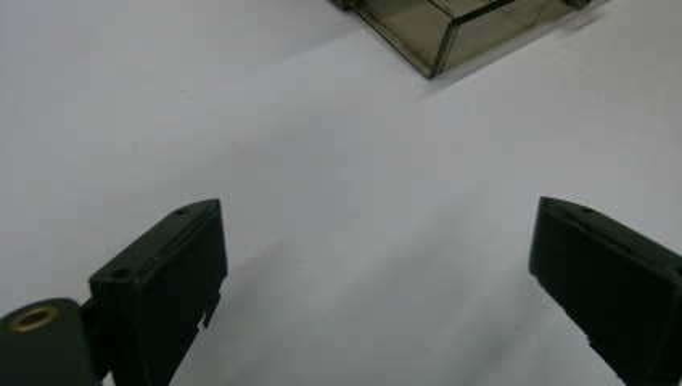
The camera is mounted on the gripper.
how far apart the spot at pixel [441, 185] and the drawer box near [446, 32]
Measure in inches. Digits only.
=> 2.6
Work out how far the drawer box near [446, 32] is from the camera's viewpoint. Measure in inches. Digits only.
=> 5.8
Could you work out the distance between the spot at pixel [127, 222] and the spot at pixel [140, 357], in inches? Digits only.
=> 3.1
